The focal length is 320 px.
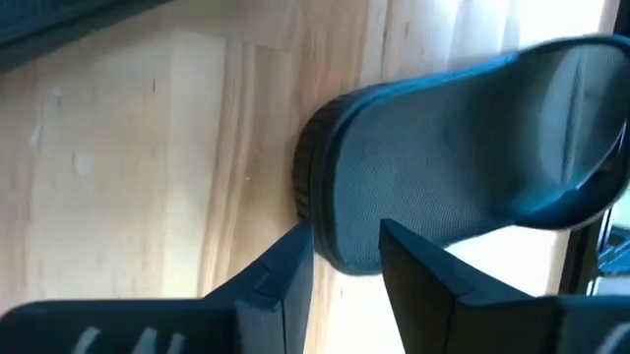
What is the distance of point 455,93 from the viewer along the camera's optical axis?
15.9 cm

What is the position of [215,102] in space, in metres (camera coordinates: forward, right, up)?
(0.115, -0.038, 0.027)

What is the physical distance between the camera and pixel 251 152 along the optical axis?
12.5 centimetres

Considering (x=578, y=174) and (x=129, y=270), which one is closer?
(x=129, y=270)

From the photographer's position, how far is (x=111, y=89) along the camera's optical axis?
0.323ft

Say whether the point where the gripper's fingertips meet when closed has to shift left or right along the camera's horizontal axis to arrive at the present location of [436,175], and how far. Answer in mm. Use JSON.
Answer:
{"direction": "right", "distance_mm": 47}

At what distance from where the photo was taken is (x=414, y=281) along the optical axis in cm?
7.6

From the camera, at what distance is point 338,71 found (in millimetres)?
137

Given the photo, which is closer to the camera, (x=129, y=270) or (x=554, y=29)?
(x=129, y=270)

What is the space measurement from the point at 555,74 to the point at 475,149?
69mm

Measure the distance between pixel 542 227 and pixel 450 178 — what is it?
0.08 metres

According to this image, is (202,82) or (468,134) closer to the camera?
(202,82)

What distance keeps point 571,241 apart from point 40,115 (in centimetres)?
35.5

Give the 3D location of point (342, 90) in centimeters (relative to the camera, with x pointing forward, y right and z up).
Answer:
(14.0, 0.9, 3.8)

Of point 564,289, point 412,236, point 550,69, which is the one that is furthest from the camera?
point 564,289

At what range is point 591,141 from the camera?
0.19m

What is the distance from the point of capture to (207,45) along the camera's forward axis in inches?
4.34

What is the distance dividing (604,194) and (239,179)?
8.40 inches

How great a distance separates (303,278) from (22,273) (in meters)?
0.09

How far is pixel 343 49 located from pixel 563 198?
0.550 ft

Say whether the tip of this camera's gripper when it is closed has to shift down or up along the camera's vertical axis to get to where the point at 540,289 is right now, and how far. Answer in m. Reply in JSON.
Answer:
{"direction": "down", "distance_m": 0.075}

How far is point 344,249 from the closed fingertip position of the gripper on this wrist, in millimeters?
33

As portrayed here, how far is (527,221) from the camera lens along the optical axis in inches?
7.52

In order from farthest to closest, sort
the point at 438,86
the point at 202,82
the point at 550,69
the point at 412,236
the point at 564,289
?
the point at 564,289 > the point at 550,69 > the point at 438,86 > the point at 202,82 > the point at 412,236

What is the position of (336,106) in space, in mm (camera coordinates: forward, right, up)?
(133, 6, 30)

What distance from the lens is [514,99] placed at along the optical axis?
174 mm

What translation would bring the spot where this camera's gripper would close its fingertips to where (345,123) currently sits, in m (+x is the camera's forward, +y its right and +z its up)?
(0.021, -0.001, 0.041)
